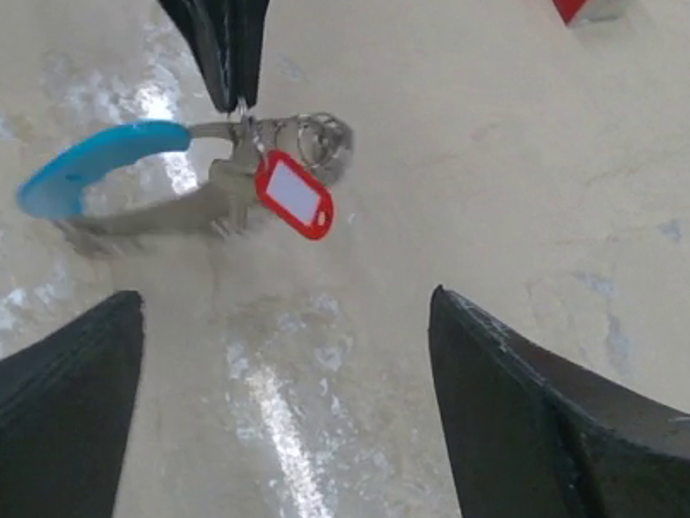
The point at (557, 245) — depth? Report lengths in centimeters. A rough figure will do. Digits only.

44

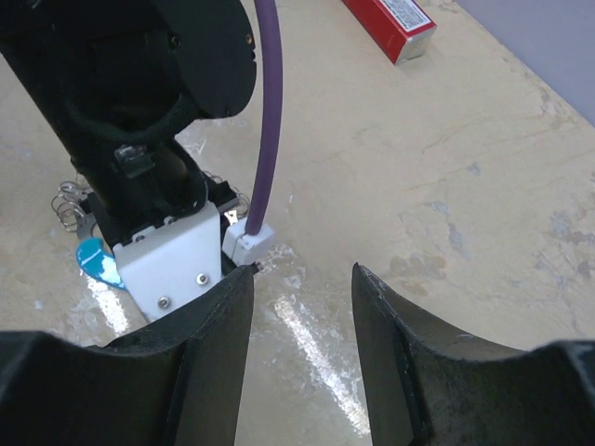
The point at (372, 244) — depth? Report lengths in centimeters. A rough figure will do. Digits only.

37

